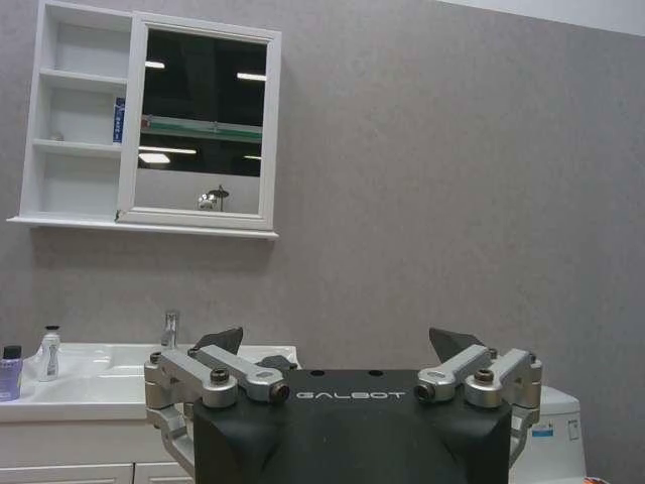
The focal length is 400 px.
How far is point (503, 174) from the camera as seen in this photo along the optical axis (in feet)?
4.954

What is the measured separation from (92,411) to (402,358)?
97.8 centimetres

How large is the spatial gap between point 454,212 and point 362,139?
0.439 meters

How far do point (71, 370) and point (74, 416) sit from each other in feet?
1.329

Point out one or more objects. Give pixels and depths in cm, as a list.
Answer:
- dark cap (52, 328): 106.5 cm

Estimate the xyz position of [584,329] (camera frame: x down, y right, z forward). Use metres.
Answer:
(0.324, 1.053, 1.520)

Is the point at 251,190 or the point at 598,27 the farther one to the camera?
the point at 598,27

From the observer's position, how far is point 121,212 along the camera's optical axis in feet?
3.854

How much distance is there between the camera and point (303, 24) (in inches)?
55.53

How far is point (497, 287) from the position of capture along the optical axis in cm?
147.6

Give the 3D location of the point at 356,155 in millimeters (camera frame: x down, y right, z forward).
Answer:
(-329, 146, 1420)

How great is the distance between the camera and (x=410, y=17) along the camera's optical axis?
1.478m

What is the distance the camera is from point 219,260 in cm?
132.2

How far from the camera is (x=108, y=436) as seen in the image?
81.9 centimetres

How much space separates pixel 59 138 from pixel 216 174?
49.6 centimetres

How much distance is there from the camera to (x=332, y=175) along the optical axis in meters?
1.401

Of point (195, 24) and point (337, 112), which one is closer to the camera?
point (195, 24)
